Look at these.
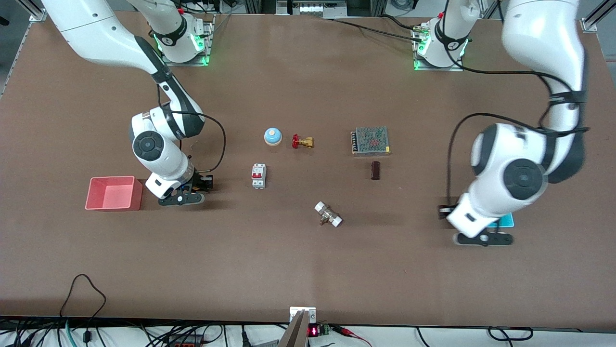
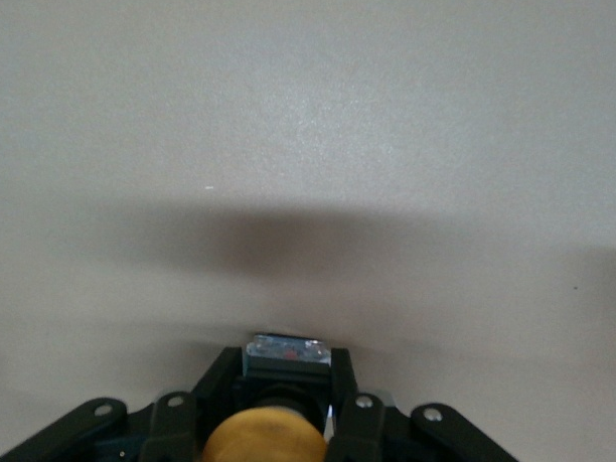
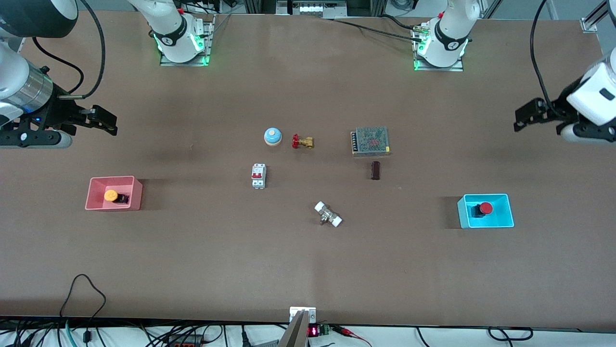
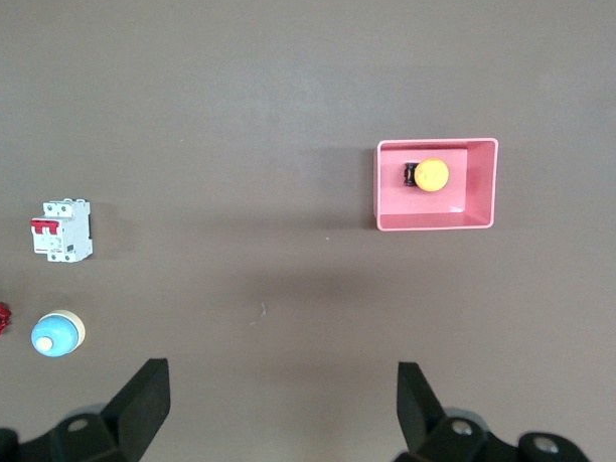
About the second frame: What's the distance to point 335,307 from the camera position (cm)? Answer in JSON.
{"answer_cm": 18.4}
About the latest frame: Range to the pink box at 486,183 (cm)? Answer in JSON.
{"answer_cm": 48.0}
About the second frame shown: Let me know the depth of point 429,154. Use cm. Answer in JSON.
{"answer_cm": 17.6}
